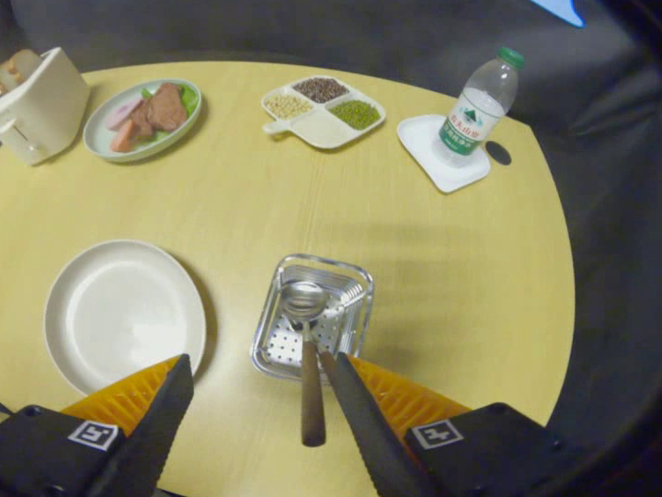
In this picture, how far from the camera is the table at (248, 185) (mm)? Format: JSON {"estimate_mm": 367}
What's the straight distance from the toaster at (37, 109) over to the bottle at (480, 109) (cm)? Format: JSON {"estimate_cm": 62.5}
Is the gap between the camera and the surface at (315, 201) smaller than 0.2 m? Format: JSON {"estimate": false}
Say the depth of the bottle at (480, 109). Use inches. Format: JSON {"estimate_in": 11.8}
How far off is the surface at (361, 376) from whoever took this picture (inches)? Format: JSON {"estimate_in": 5.0}
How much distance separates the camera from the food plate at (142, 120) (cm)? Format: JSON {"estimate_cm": 35.3}
